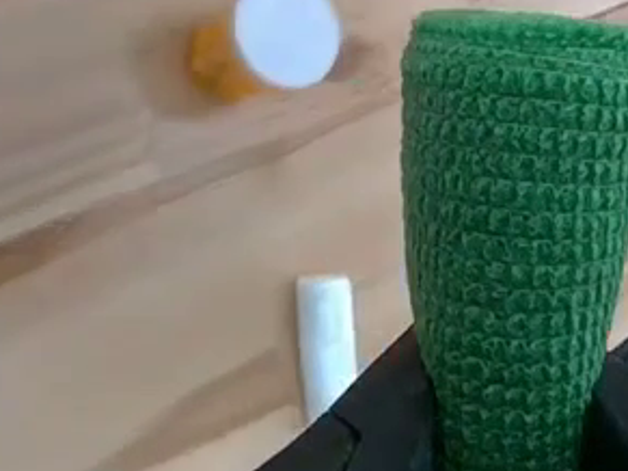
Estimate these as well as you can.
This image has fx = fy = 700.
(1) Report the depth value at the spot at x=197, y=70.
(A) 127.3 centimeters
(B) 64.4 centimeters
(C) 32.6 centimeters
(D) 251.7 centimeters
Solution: (C)
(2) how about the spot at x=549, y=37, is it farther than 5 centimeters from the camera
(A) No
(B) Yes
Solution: (B)
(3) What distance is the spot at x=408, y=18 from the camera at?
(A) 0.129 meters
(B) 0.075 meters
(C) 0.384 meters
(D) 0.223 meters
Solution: (C)
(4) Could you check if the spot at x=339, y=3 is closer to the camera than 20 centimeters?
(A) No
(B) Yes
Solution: (A)
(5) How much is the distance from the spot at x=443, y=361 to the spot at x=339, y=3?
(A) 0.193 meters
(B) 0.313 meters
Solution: (B)
